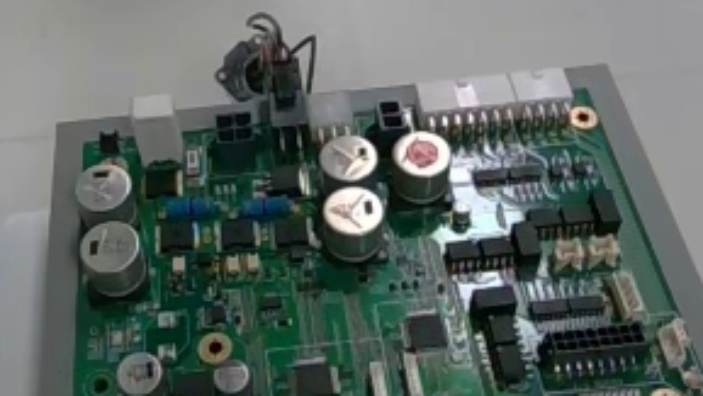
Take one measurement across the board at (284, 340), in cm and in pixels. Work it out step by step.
Physical size ≈ 17.0 cm
Endpoints: (73, 361), (673, 302)
Apparent size = √((673 − 73)² + (361 − 302)²) = 603 px
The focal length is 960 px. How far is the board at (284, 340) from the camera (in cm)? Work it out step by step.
Distance from the camera = focal length × physical size / apparent size = 960 × 17.0 / 603 = 27.1 cm
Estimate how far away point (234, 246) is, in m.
0.293
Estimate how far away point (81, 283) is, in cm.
28.9
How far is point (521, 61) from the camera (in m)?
0.526
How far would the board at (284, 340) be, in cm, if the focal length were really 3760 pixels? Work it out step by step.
Distance from the camera = focal length × physical size / apparent size = 3760 × 17.0 / 603 = 106.0 cm
